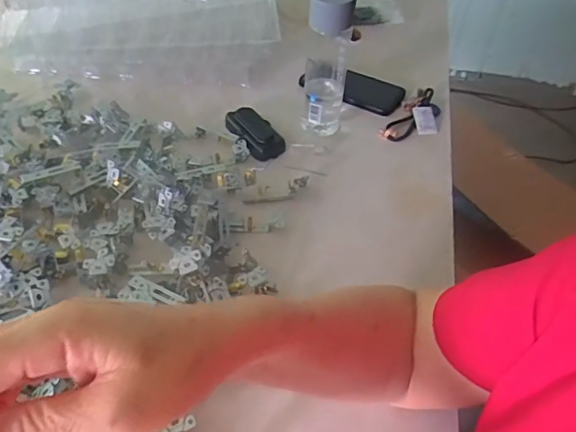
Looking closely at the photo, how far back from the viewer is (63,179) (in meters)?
0.610

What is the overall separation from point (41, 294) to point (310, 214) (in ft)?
1.055

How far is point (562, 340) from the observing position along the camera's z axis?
27.1 cm

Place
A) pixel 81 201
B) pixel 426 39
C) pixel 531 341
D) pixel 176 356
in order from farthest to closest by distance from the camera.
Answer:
pixel 426 39
pixel 81 201
pixel 531 341
pixel 176 356

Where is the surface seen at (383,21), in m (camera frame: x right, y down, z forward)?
(0.195, -0.399, 0.966)

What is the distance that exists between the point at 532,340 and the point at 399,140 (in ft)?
1.528

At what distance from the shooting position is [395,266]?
0.568 m

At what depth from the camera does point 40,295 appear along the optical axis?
18.49 inches

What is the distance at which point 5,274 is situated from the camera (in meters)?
0.492

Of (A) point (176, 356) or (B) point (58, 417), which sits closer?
(B) point (58, 417)

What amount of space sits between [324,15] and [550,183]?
966 mm

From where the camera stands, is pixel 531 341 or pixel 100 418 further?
pixel 531 341

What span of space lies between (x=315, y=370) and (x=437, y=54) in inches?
35.58

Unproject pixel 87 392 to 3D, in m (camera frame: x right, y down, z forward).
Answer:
(-0.088, 0.078, 0.202)

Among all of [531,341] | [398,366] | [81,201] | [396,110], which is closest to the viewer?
[531,341]

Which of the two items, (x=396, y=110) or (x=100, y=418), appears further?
(x=396, y=110)

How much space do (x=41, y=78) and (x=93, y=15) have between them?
142 millimetres

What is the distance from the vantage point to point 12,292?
19.03 inches

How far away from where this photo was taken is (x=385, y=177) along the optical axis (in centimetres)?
66.0

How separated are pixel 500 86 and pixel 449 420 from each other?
218.6 cm

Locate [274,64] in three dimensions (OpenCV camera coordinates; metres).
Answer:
(-0.022, -0.254, 0.782)

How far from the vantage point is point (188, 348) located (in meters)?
0.228

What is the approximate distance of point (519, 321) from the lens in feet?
0.966
